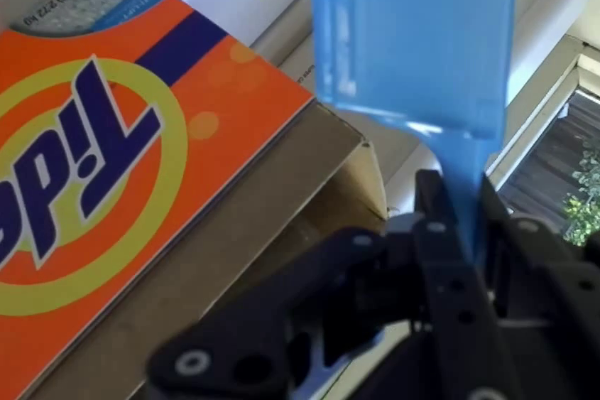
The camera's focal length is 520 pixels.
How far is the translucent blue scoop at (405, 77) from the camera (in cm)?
14.4
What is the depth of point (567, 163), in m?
3.036
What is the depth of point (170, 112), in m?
0.259
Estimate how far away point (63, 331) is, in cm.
21.9
